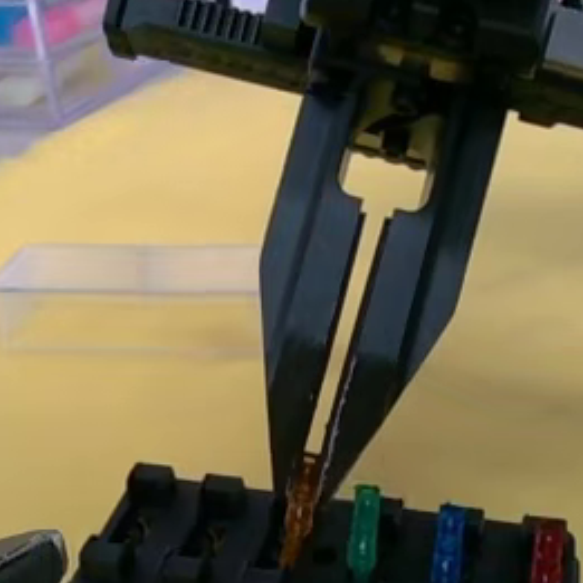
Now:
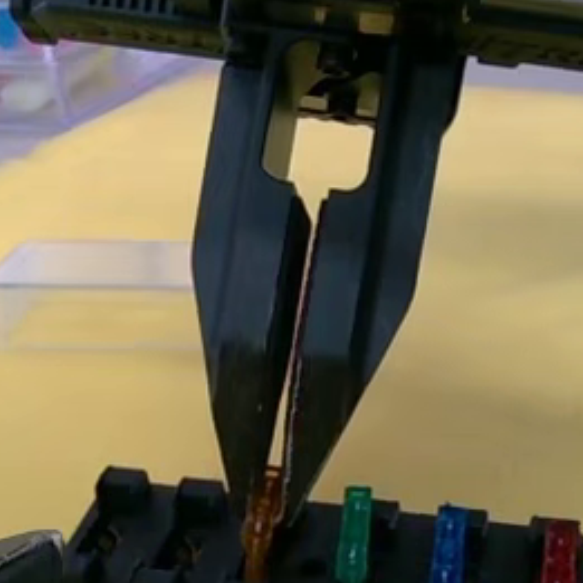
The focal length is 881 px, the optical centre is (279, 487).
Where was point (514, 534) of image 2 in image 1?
[508, 531]
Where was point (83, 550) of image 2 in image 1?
[116, 539]
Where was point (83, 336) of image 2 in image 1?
[89, 337]
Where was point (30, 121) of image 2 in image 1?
[20, 117]
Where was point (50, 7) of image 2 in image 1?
moved
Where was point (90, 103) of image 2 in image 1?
[80, 101]
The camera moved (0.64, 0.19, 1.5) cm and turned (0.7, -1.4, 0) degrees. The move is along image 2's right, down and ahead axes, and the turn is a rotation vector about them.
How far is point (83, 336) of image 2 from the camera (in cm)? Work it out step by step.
Match in image 1: (89, 337)
Lens distortion: small
With the camera's turn undone = (89, 337) rotated by (-0.7, 1.4, 0) degrees = (112, 349)
Parallax in x = 112 - 83 = 29 px
Pixels from centre = 112 - 279 = -167 px
Depth = (focal length * move right - pixels from centre * move ahead) / parallax = (881 * 0.64 - (-167) * 1.5) / 29 = (563.84 - (-250.5)) / 29 = 814.34 / 29 = 28.1 cm
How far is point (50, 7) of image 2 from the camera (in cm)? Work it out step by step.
Match in image 1: it moved, so can't triangulate
Depth by eye ~ 14.5 cm
